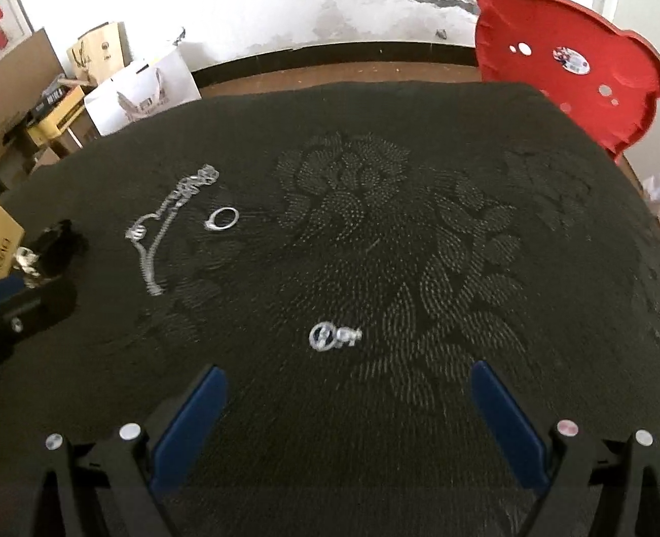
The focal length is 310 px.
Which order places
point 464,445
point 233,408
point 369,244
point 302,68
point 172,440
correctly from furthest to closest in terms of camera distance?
point 302,68, point 369,244, point 233,408, point 464,445, point 172,440

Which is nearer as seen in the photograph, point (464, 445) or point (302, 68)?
point (464, 445)

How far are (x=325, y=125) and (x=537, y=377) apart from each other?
0.225m

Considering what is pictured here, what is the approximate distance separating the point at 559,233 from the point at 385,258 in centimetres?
11.6

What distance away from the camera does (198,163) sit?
8.98 inches

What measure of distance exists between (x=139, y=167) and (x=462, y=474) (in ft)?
1.096

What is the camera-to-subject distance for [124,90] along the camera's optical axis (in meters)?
0.830

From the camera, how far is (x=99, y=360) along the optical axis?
15.3 cm

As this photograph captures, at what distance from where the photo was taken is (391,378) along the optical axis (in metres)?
0.132

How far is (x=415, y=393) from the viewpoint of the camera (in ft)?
0.416

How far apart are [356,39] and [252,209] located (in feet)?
4.409

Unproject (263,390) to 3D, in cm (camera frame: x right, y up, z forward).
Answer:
(-3.2, -5.7, 13.6)

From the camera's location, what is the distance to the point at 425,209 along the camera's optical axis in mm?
176

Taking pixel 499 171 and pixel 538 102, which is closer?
pixel 499 171

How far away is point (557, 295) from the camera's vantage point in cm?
13.8

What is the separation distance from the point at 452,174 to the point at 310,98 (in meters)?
0.154

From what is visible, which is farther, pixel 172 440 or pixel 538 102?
pixel 538 102

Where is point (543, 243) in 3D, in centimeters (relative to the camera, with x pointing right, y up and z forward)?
(12.7, 1.6, 15.5)

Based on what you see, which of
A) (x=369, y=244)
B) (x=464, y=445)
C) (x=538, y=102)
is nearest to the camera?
(x=464, y=445)

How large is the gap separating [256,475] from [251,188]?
0.172m

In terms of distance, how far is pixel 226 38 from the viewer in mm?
1085

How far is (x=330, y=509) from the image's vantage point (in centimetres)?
10.5

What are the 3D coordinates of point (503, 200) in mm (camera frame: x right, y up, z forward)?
(110, 44, 173)
